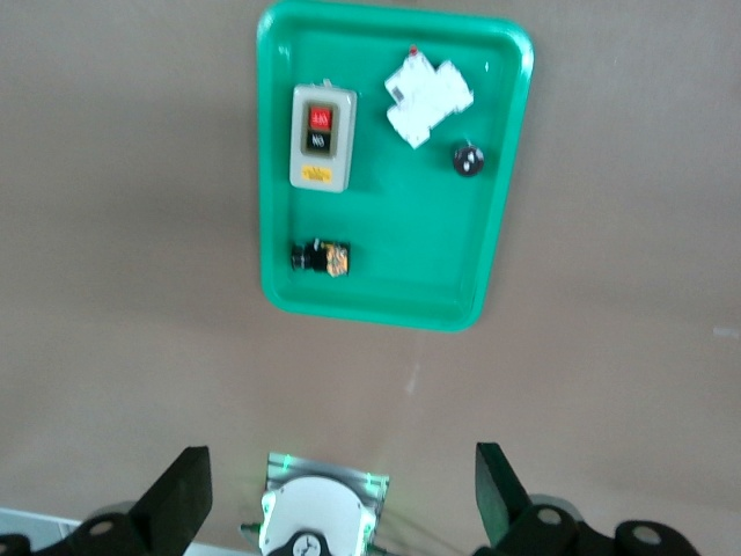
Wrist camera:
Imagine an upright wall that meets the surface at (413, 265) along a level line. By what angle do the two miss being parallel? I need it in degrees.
90

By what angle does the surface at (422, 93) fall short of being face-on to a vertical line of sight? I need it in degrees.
1

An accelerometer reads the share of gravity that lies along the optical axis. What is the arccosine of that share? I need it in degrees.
25

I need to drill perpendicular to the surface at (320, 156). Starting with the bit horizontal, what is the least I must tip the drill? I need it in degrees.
86

